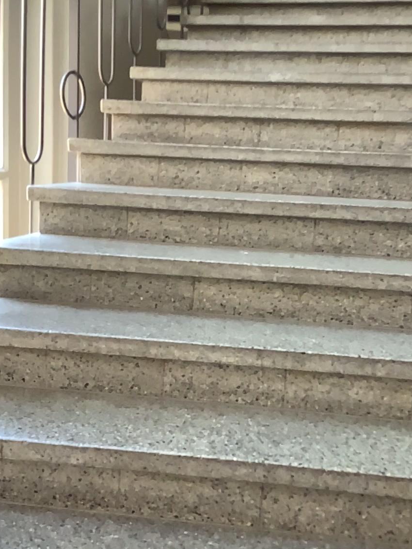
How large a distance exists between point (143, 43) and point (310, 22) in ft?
2.76

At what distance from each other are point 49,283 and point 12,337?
1.00ft

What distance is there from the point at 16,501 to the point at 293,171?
148 cm

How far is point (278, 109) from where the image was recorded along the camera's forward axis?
308 centimetres

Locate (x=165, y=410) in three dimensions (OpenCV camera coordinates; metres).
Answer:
(-0.09, 0.32, 1.85)

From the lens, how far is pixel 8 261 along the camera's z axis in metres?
2.30

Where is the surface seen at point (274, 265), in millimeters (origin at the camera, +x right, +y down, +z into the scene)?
(197, -26, 2195)

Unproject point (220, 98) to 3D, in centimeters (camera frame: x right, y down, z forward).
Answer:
(6, -74, 322)

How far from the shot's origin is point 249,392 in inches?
73.6

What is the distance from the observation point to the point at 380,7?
3811 mm

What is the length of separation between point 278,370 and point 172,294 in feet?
1.59

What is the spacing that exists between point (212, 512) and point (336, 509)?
0.26 metres

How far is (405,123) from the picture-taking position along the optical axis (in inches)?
111

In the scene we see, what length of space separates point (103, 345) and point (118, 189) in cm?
74

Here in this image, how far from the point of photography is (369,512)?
5.14 feet

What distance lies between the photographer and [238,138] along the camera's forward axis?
2.91 metres

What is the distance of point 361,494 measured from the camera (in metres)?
1.57

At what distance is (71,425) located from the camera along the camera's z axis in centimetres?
176
